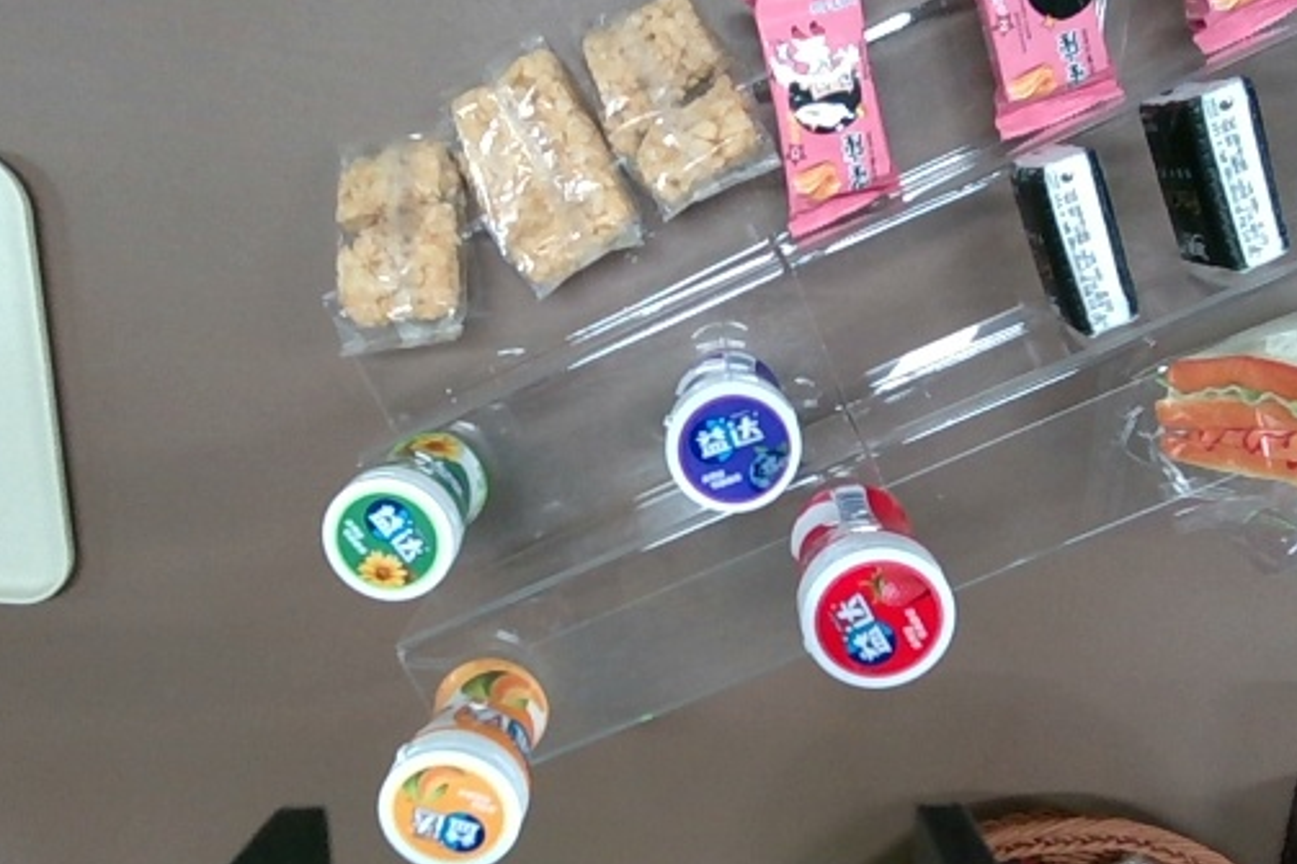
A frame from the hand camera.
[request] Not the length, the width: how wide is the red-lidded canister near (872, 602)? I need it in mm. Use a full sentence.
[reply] Edge to edge, the red-lidded canister near (872, 602) spans 52 mm.
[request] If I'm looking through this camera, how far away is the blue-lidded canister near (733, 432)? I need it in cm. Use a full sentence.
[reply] The blue-lidded canister near (733, 432) appears at a camera distance of 39.8 cm.
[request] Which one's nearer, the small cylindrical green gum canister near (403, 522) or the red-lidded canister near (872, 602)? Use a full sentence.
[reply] The nearer to the camera, of the small cylindrical green gum canister near (403, 522) and the red-lidded canister near (872, 602), is the red-lidded canister.
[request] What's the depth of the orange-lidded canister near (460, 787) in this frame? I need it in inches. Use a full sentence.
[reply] The z-distance from the camera to the orange-lidded canister near (460, 787) is 14.7 in.
